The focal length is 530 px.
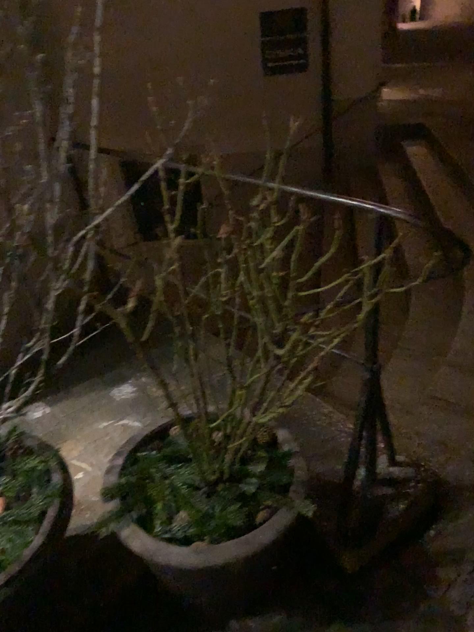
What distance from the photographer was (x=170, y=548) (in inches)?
44.4

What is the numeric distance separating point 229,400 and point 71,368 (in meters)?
1.32

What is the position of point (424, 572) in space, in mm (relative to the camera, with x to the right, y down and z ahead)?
(519, 725, 1447)

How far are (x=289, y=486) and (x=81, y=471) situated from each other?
0.63 m

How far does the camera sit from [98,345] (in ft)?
7.99

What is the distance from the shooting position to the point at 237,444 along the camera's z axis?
124cm

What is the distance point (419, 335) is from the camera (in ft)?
10.2

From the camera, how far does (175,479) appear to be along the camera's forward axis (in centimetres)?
126

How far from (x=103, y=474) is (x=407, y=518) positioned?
0.96 metres

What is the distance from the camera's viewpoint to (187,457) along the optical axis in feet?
4.32

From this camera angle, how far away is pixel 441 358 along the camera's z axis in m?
2.64

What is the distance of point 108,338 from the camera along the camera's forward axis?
2.48 metres

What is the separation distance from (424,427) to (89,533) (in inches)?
59.0

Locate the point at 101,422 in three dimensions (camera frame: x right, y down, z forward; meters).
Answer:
(-0.51, 0.43, 2.00)

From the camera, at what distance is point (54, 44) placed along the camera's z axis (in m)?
1.00

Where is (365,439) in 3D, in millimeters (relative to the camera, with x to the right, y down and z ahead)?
(398, 400, 1617)
